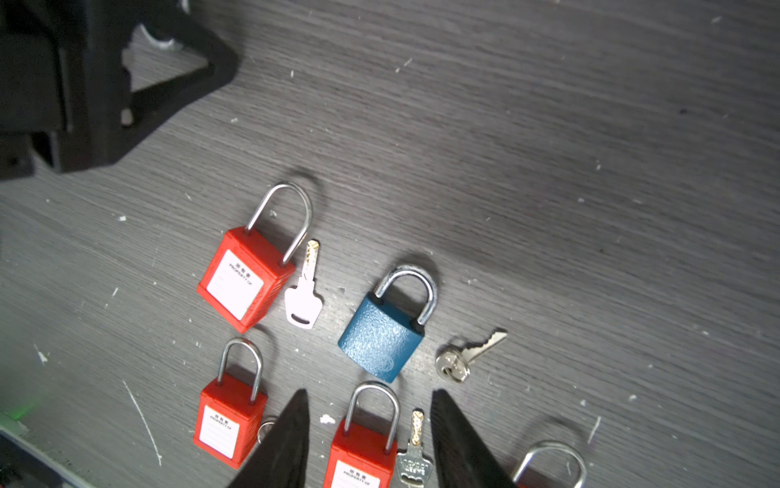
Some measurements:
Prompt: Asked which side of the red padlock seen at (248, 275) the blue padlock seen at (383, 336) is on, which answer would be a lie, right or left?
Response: left

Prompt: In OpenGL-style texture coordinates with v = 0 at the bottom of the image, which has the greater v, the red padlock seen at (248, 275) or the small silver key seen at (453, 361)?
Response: the red padlock

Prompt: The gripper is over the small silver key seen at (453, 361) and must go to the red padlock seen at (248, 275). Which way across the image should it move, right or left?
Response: left

